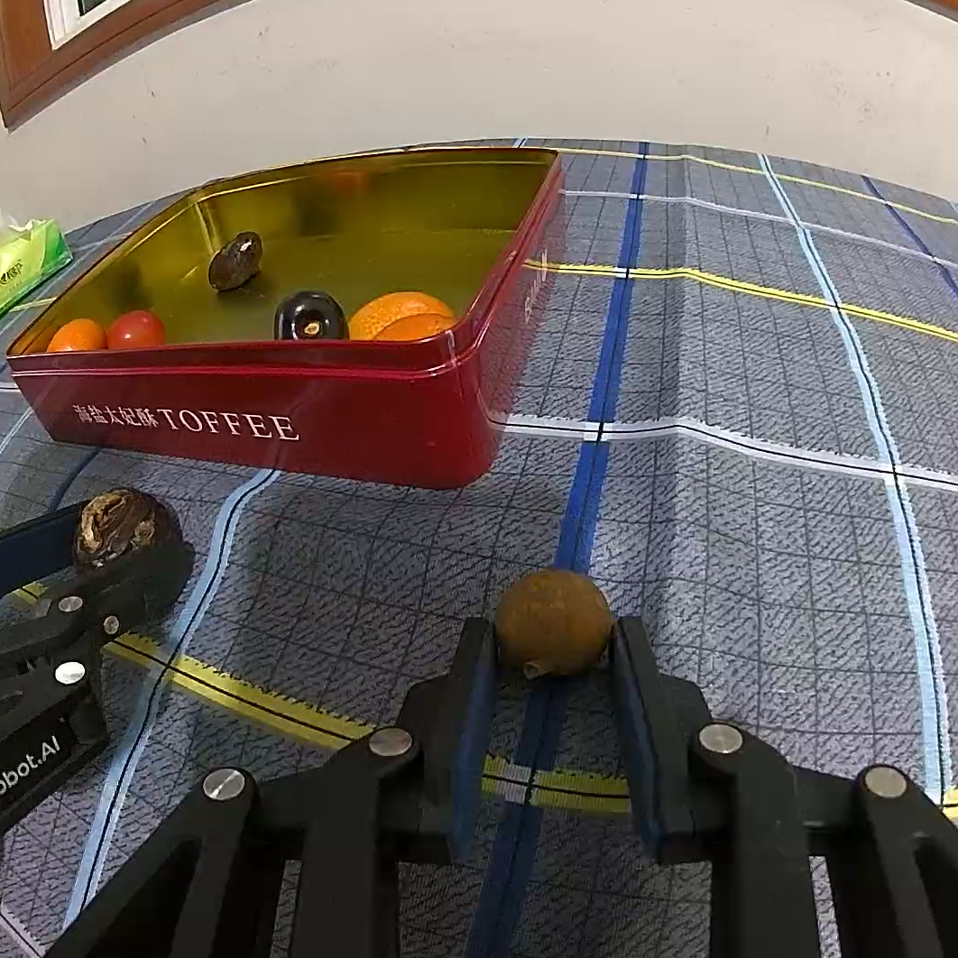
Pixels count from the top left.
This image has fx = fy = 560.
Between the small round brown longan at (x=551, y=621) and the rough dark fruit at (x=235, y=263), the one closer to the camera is the small round brown longan.
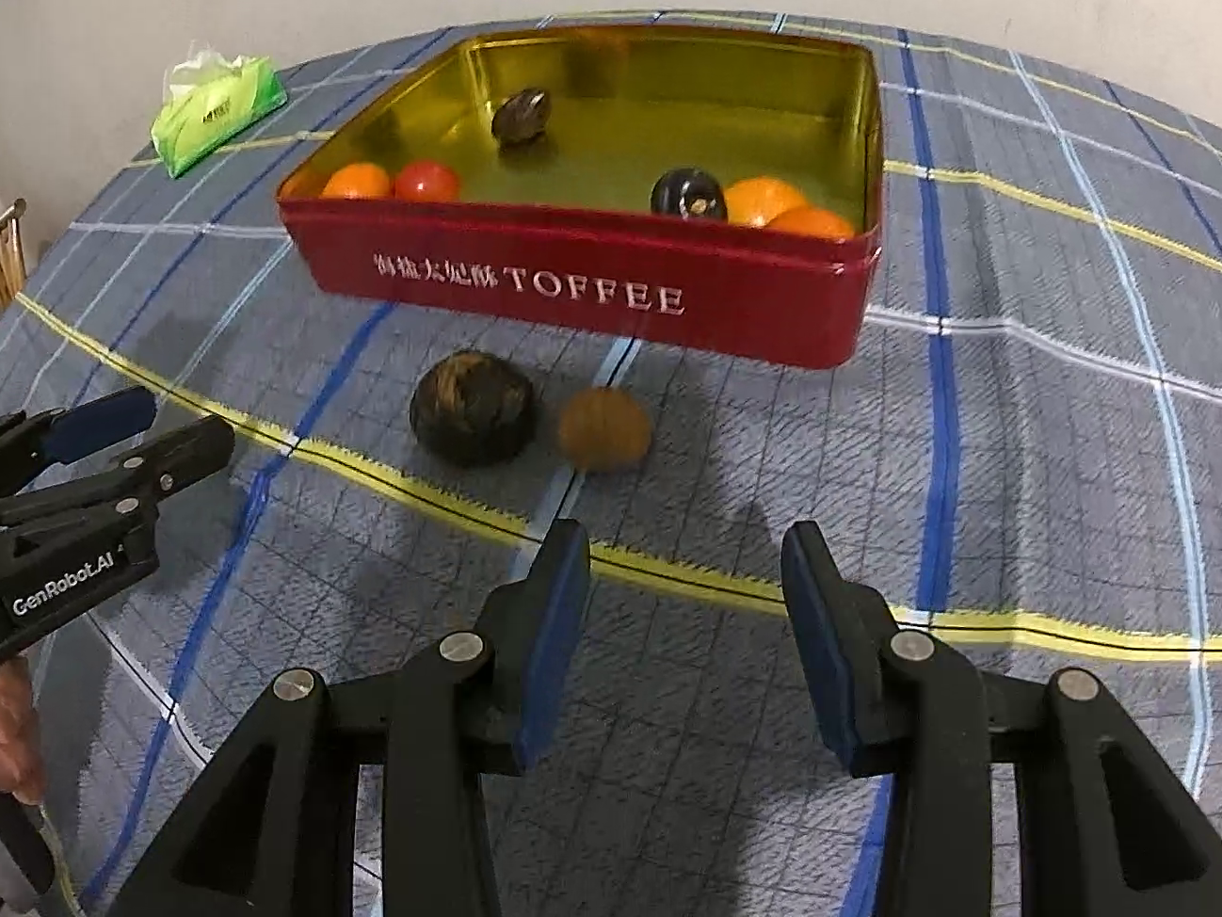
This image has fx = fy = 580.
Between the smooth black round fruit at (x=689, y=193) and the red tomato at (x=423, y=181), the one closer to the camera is the smooth black round fruit.
